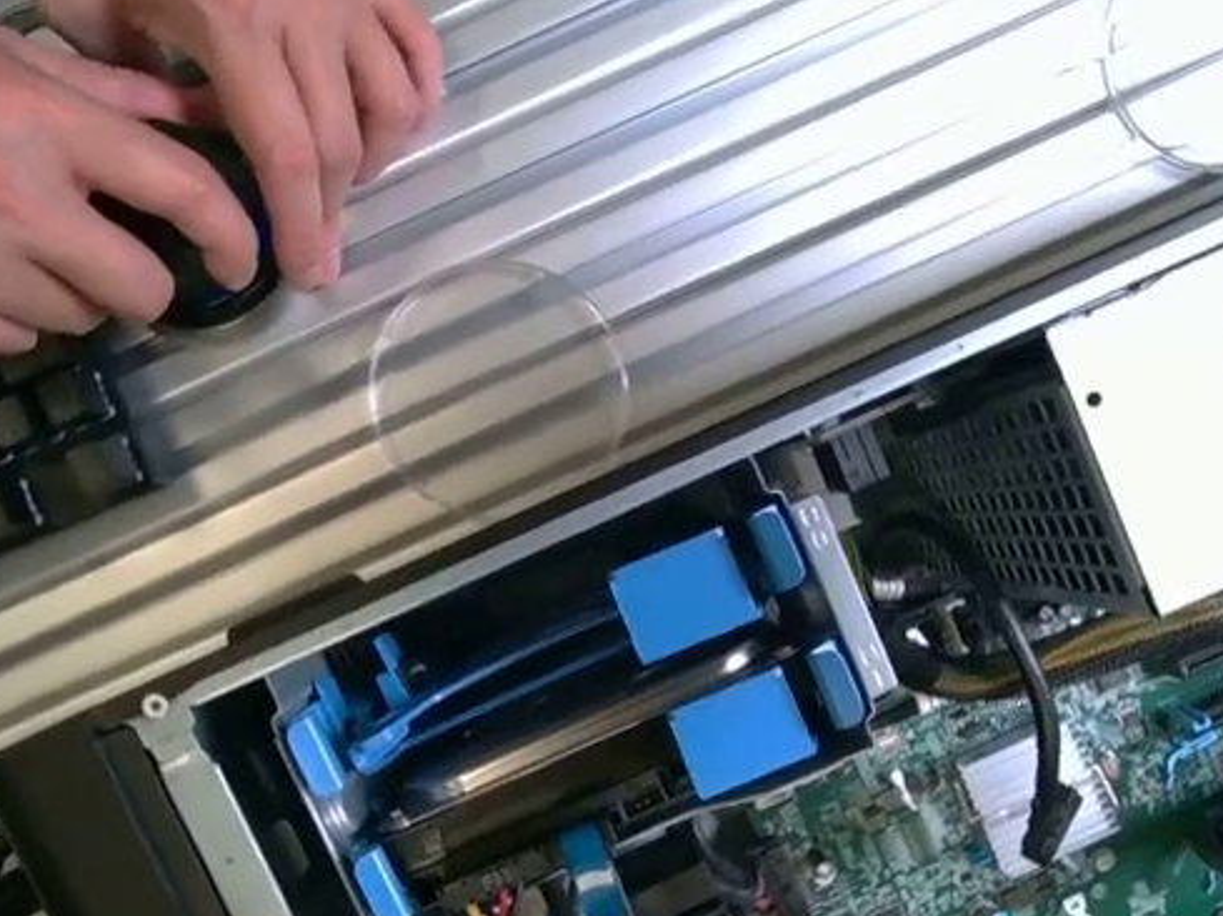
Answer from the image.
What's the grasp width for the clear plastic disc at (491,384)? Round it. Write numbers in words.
nine centimetres
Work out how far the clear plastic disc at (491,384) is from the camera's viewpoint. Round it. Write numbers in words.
thirty-six centimetres
